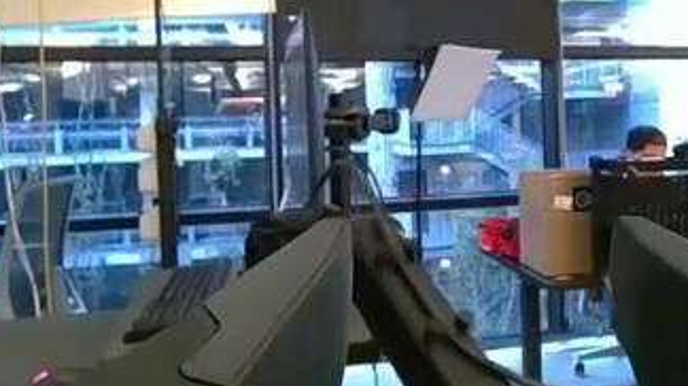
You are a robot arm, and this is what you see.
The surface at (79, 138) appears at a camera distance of 11.5 feet.
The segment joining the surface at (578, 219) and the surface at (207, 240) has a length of 6.4 feet.
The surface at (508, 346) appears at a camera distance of 11.9 feet.
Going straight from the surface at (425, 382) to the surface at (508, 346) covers 11.2 feet.
